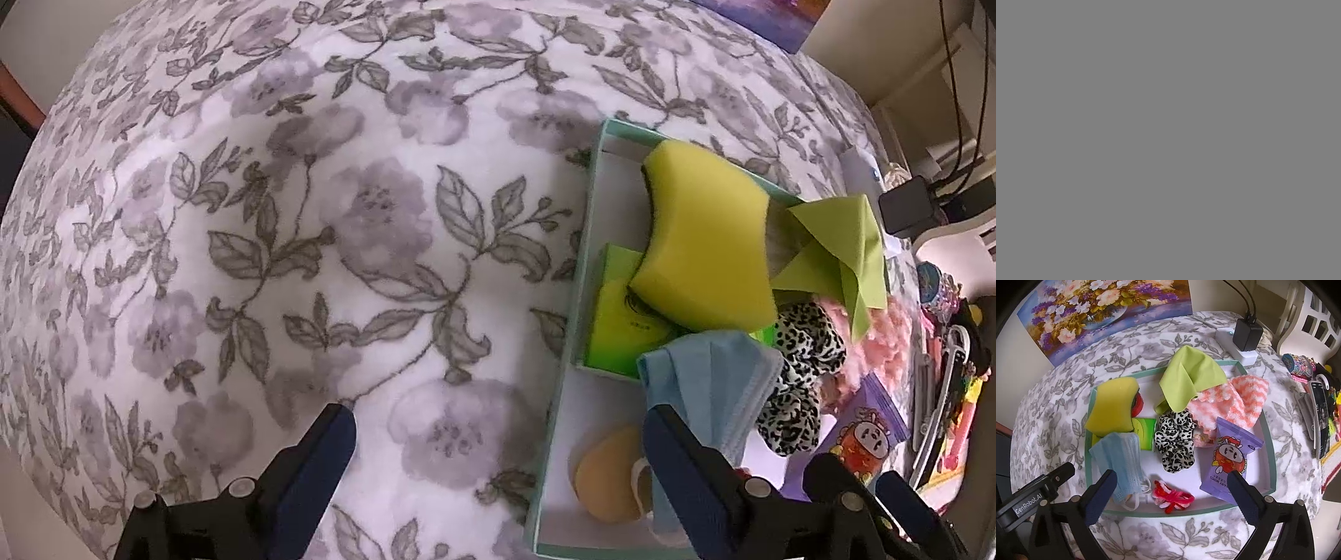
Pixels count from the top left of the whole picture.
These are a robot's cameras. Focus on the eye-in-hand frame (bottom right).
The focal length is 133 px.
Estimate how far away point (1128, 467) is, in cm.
16.1
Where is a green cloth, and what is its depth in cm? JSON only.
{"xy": [1188, 377], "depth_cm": 17.8}
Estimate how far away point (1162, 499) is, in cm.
16.6
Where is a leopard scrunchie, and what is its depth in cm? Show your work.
Pixel: (1175, 440)
Opposite edges: (1153, 439), (1193, 441)
Size in the image = √((1193 - 1153)² + (441 - 439)²) = 40 px
True size ≈ 5.3 cm
Depth = focal length × true size / size in the image = 133 × 5.3 / 40 = 17.6 cm
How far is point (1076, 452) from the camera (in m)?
0.229
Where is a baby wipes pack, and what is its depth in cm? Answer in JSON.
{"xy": [1229, 456], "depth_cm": 13.8}
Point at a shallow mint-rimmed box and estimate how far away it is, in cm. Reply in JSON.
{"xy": [1270, 443], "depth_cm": 15.8}
